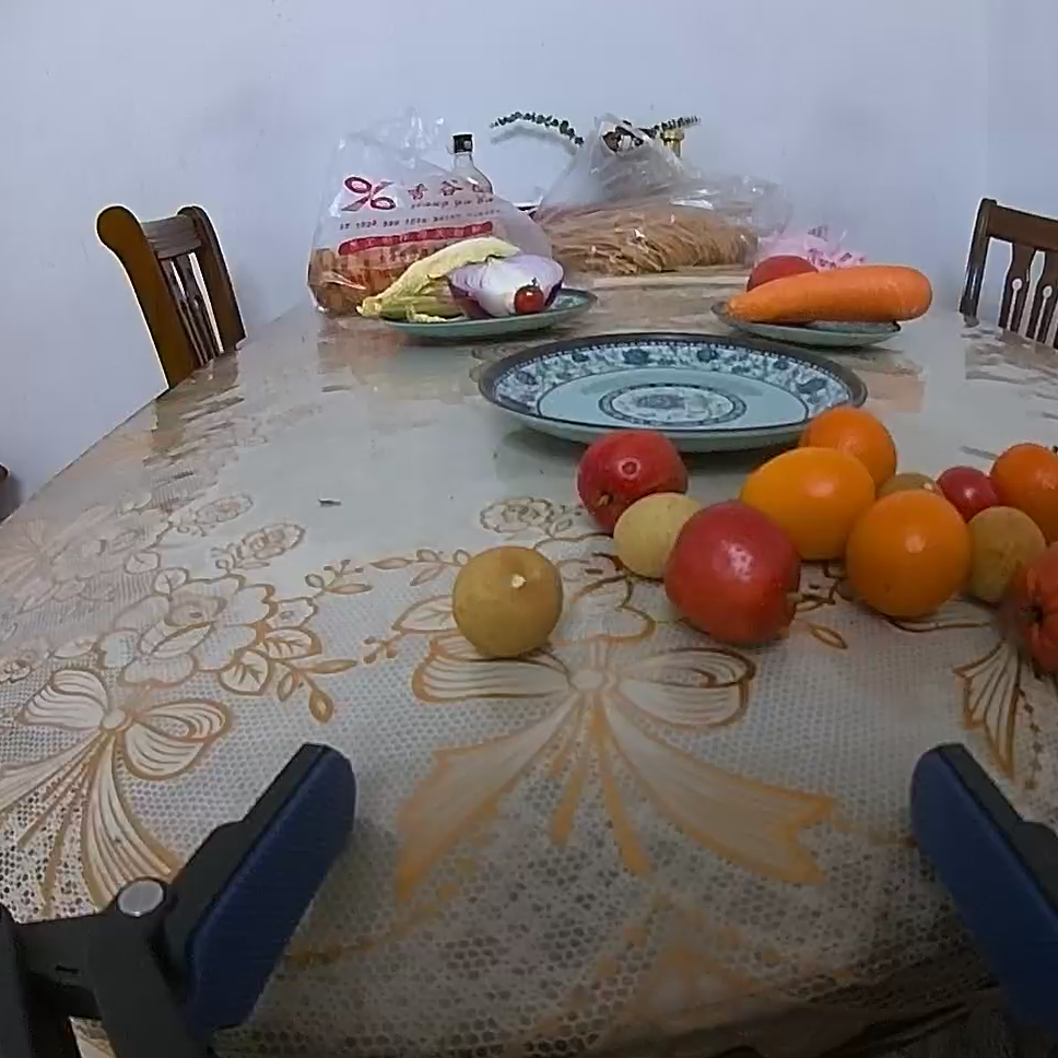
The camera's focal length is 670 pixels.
Prompt: gripper aperture needed for the red apple @ (733,563), in metres?
Response: Just about 0.030 m.

Prompt: how far the carrot @ (855,292) from the red apple @ (733,563)
In metres, please.
Response: I'd say 0.382 m.

Prompt: i need the depth for the carrot @ (855,292)
In metres, please.
Response: Approximately 0.437 m.

